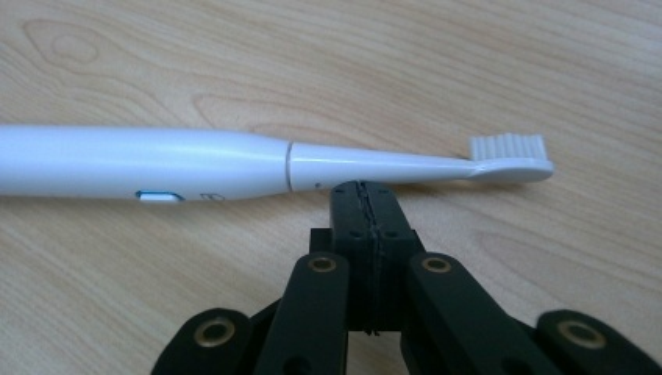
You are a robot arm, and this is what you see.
Identify whichever of point (78, 110) and the toothbrush at (195, 160) lies farther from the camera. Answer: point (78, 110)
Which of point (634, 182) and point (175, 55) is at the front, depth-wise? Answer: point (634, 182)
If you stretched a string from the toothbrush at (195, 160) straight to point (78, 110), how long would it be? Use centimetres. Digits only. Answer: 7
Point (467, 205) and point (177, 103): which is further from the camera? Answer: point (177, 103)
So how far away from us is point (116, 244) in this picture? Use centimetres. Digits only. Answer: 12
Give the 3D distance separating point (605, 49) and point (177, 103). Use centimetres. Digits only. Answer: 17
Range to point (605, 49)? Use centimetres. Digits only. Answer: 13
